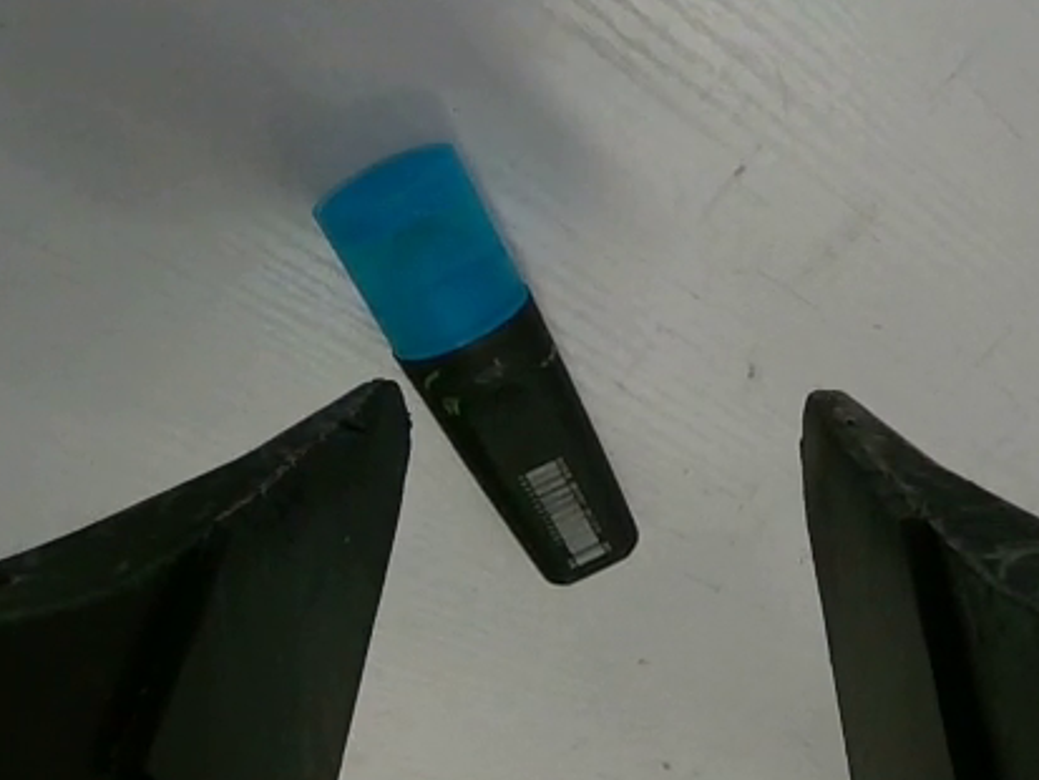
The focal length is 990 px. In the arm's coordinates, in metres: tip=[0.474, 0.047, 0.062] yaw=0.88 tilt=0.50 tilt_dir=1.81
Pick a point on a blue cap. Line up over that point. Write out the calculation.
Blue cap: pixel (423, 252)
Going straight down, the gripper lands at: (530, 268)
Offset right in the image ≈ -0.021 m
Offset up in the image ≈ 0.014 m
Image right, in the arm's axes = (cos(yaw), sin(yaw)) = (cos(0.88), sin(0.88)) = (0.637, 0.771)
Image up, in the arm's axes = (-sin(yaw), cos(yaw)) = (-0.771, 0.637)
Move = offset right × image right + offset up × image up = -0.021 × (0.637, 0.771) + 0.014 × (-0.771, 0.637) = (-0.024, -0.007) m
New position = tip + move = (0.474, 0.047) + (-0.024, -0.007) = (0.450, 0.040) m
Length of the move = √((-0.024)² + (-0.007)²) = 0.025 m
Lined up before moving (within 0.02 m)? 0.025 ≥ 0.02, so no
